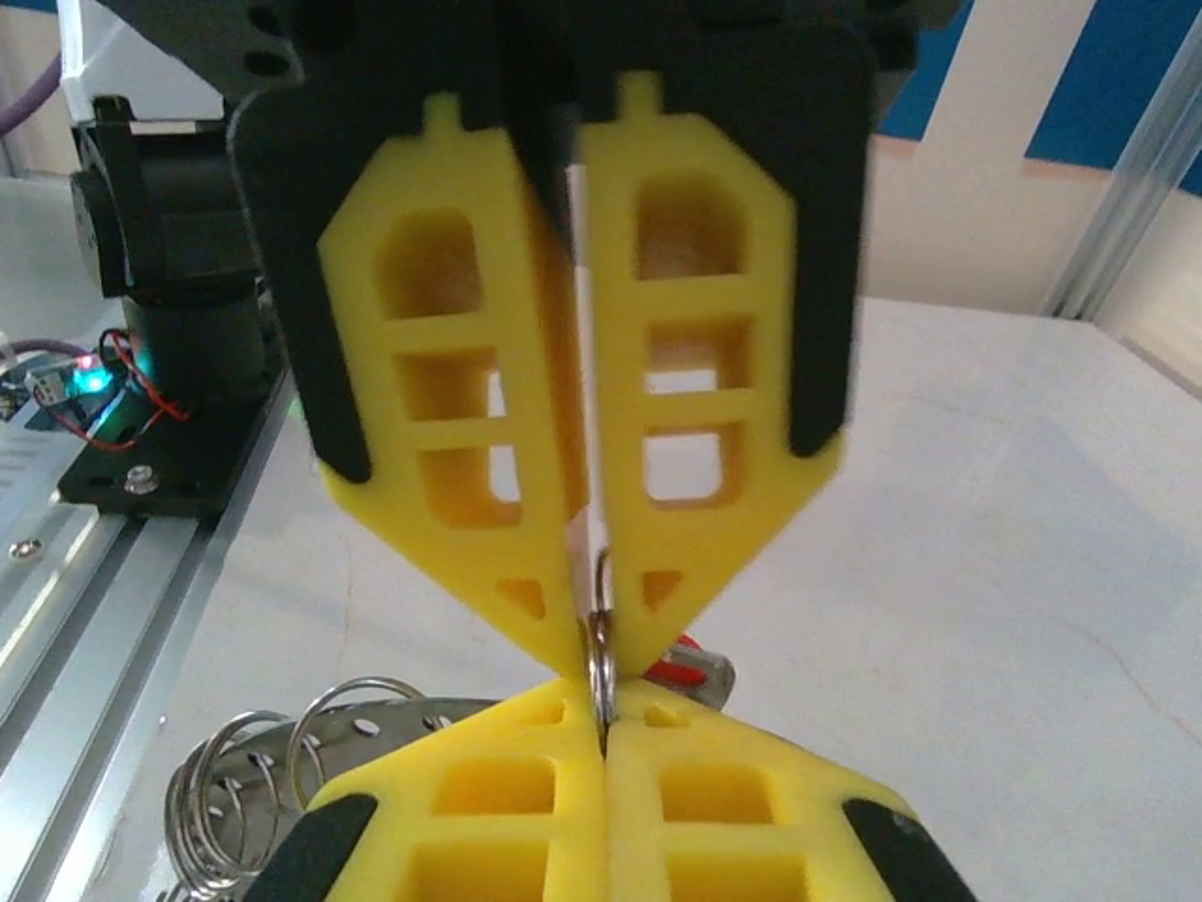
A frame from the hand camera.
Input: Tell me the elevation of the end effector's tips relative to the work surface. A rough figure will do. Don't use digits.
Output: Sixteen centimetres
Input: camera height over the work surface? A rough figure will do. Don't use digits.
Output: Twenty-four centimetres
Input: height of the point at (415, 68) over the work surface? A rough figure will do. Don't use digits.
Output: Twenty-three centimetres
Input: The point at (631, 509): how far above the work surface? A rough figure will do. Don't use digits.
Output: Nineteen centimetres
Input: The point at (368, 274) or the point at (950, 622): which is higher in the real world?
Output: The point at (368, 274)
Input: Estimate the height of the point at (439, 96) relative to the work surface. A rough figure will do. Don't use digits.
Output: Twenty-three centimetres
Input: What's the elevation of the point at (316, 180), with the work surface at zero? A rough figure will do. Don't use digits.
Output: Twenty-two centimetres
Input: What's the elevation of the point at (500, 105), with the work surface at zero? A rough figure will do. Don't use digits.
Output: Twenty-three centimetres
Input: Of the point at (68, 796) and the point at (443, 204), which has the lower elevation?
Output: The point at (68, 796)
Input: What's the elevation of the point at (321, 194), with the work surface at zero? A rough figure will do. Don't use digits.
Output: Twenty-two centimetres
